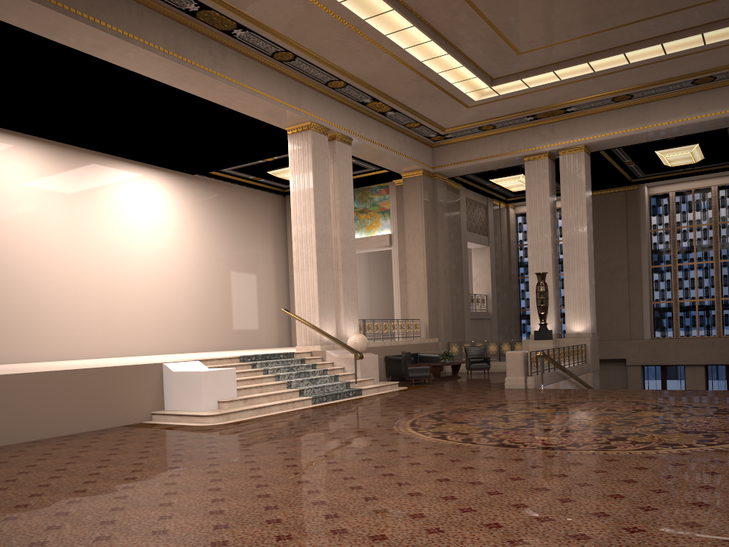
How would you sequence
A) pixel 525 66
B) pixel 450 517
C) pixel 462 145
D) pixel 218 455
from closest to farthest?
pixel 450 517 → pixel 218 455 → pixel 525 66 → pixel 462 145

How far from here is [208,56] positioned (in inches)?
508

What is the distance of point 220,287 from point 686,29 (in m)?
14.1

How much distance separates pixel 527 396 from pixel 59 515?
9.10 m

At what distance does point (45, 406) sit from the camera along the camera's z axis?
30.1 feet

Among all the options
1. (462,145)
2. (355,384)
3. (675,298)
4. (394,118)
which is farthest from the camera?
(675,298)

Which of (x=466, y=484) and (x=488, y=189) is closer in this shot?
(x=466, y=484)

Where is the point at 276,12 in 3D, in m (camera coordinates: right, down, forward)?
(-1.62, -4.78, 12.56)

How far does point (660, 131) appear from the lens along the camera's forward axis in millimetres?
17735

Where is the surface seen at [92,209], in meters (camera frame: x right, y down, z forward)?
(-7.01, -1.62, 16.96)

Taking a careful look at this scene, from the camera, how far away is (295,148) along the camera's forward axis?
15938 millimetres

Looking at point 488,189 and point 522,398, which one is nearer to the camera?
point 522,398

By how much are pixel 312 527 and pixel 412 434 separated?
402 cm

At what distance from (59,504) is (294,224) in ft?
36.5

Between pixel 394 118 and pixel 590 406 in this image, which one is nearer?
pixel 590 406

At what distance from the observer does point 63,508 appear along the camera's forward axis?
16.6 feet

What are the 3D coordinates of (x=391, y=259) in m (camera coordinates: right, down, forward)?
(1.23, -0.60, 29.97)

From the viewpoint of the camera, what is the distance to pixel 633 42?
583 inches

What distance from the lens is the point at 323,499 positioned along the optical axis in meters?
5.02

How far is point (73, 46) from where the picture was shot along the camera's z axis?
37.3 ft

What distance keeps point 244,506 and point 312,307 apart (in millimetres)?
10590

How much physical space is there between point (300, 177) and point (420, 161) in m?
5.65

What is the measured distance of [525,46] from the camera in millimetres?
14781
